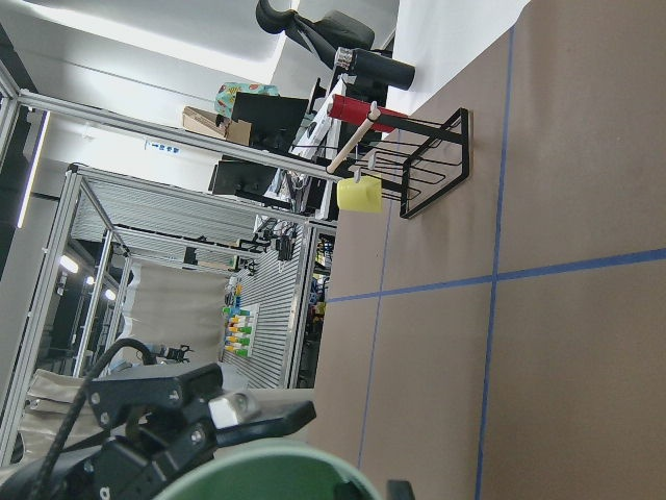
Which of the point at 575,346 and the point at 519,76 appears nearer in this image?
the point at 575,346

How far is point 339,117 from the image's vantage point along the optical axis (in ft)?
4.327

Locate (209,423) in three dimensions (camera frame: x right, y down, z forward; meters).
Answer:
(-0.054, 0.076, 0.209)

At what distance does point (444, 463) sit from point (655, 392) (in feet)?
1.184

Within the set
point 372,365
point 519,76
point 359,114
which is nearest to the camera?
point 519,76

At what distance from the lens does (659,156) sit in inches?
18.01

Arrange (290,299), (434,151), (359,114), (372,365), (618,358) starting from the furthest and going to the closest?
(290,299)
(359,114)
(372,365)
(434,151)
(618,358)

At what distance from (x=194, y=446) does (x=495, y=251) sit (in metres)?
0.559

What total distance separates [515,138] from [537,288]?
0.751ft

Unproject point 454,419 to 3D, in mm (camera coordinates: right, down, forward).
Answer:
(176, 249, 700)

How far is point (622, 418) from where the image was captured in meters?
0.444

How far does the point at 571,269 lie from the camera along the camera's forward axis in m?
0.538

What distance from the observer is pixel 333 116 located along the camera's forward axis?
131.5cm

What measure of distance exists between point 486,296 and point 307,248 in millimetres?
1371

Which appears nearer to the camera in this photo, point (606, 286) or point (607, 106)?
point (606, 286)

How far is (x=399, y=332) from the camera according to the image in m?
0.926

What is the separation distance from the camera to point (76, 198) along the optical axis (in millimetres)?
1909

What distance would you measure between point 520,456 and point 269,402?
0.455 m

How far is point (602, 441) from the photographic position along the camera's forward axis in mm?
460

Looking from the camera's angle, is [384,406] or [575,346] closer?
[575,346]

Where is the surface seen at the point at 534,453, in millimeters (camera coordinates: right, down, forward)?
(227, 232, 541)

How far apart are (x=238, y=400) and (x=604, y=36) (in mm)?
583

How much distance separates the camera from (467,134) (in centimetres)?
81.0
